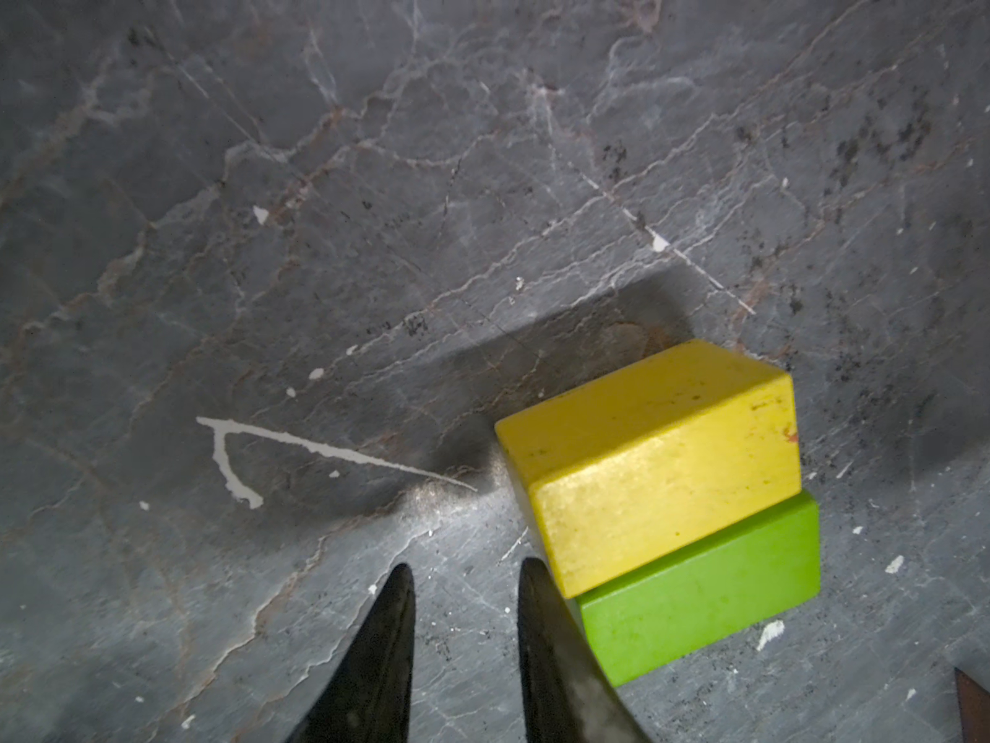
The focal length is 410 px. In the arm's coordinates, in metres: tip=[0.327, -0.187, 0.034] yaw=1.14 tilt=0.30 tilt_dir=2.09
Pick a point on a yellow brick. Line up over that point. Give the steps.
Yellow brick: pixel (660, 452)
Going straight down, the gripper lands at: (454, 535)
Error right in the picture ≈ 0.037 m
Error up in the picture ≈ 0.035 m
Picture right, in the arm's axes = (cos(yaw), sin(yaw)) = (cos(1.14), sin(1.14)) = (0.418, 0.909)
Picture up, in the arm's axes = (-sin(yaw), cos(yaw)) = (-0.909, 0.418)
Move = error right × picture right + error up × picture up = 0.037 × (0.418, 0.909) + 0.035 × (-0.909, 0.418) = (-0.016, 0.048) m
Goal = tip + move = (0.327, -0.187) + (-0.016, 0.048) = (0.311, -0.139) m
Distance to move = √((-0.016)² + 0.048²) = 0.051 m
Lined up before moving (within 0.02 m)? 0.051 ≥ 0.02, so no
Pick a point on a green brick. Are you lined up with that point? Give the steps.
Green brick: pixel (722, 584)
Going straight down, the gripper lands at: (454, 535)
Error right in the picture ≈ 0.057 m
Error up in the picture ≈ 0.003 m
Picture right, in the arm's axes = (cos(yaw), sin(yaw)) = (cos(1.14), sin(1.14)) = (0.418, 0.909)
Picture up, in the arm's axes = (-sin(yaw), cos(yaw)) = (-0.909, 0.418)
Move = error right × picture right + error up × picture up = 0.057 × (0.418, 0.909) + 0.003 × (-0.909, 0.418) = (0.021, 0.053) m
Goal = tip + move = (0.327, -0.187) + (0.021, 0.053) = (0.348, -0.134) m
Distance to move = √(0.021² + 0.053²) = 0.057 m
Lined up (within 0.02 m)? 0.057 ≥ 0.02, so no
